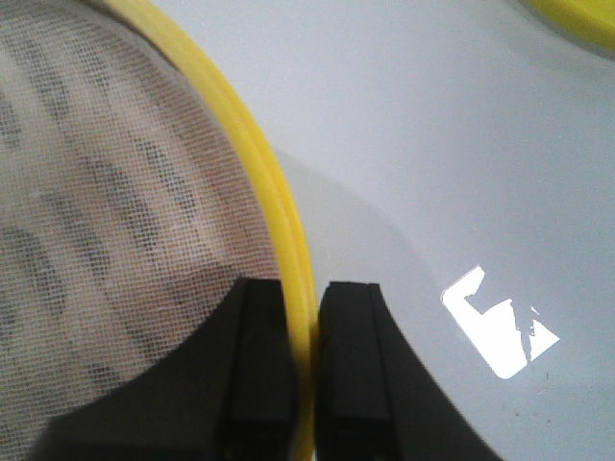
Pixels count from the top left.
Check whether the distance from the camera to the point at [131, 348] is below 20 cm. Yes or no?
Yes

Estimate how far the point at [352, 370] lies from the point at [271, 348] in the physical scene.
About 1.5 cm

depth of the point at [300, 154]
About 23.7 cm

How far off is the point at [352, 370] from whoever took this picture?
About 8.1 cm

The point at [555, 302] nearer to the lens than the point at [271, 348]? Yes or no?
No

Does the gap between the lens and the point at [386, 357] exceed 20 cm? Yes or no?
No

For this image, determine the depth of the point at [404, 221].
About 23.5 cm

